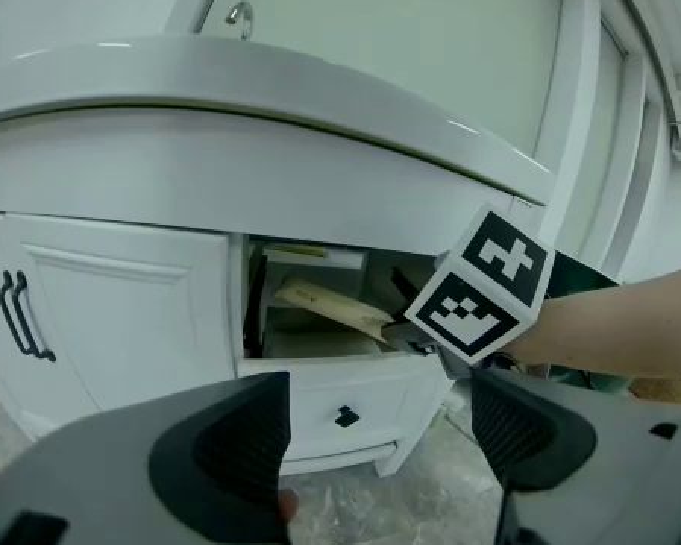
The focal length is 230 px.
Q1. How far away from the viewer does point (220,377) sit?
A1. Its depth is about 9.8 inches.

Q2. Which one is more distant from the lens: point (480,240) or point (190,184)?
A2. It's point (190,184).

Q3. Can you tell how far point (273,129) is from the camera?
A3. I'd say 5.9 inches.

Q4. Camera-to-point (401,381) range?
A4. The camera is 12.2 inches from point (401,381).

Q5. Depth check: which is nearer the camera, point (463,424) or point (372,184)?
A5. Point (372,184) is closer.

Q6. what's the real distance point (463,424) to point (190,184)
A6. Roughly 37.0 inches in a straight line.

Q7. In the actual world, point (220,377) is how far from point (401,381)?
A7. Around 9.3 inches.

